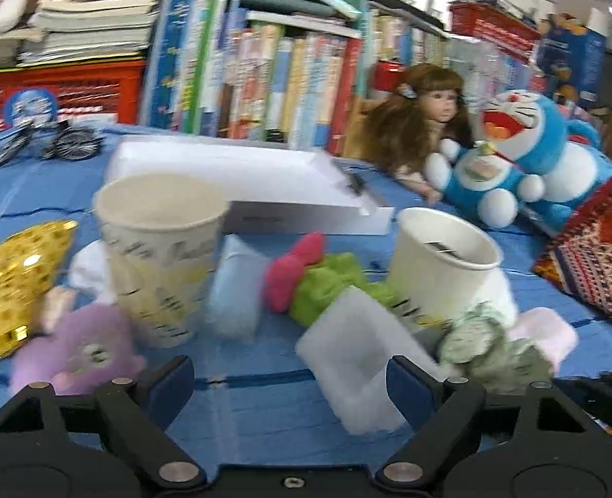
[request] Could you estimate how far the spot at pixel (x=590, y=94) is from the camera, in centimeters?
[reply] 70.5 cm
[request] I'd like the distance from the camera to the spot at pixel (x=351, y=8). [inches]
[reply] 23.0 in
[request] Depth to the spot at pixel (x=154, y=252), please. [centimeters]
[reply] 17.8 cm
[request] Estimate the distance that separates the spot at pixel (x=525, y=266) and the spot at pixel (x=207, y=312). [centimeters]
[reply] 42.1 cm
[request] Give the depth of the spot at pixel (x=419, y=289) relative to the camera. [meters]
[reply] 0.232 m
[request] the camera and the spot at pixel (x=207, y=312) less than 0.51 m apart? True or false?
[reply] True
